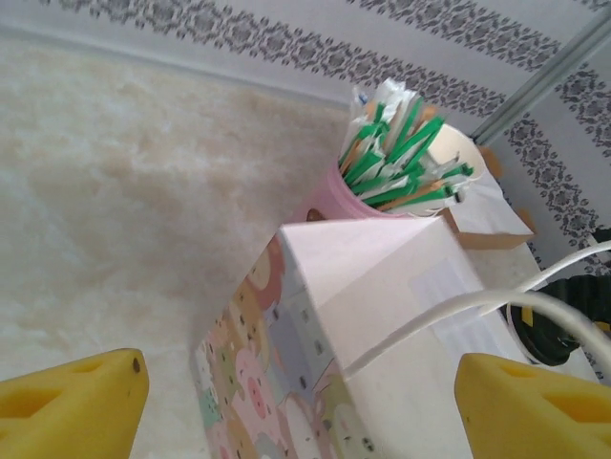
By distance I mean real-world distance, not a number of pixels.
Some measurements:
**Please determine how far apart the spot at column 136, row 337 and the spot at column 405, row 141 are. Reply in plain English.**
Around 35.4 centimetres, point to point.

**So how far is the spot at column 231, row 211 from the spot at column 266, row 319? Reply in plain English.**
The distance is about 31.1 centimetres.

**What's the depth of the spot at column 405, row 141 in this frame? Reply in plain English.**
Roughly 42.1 centimetres.

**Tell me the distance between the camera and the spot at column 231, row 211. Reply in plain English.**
The depth is 50.2 centimetres.

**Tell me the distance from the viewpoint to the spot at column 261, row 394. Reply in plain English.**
Maybe 23.4 centimetres.

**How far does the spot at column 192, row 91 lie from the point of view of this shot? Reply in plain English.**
I'd say 58.9 centimetres.

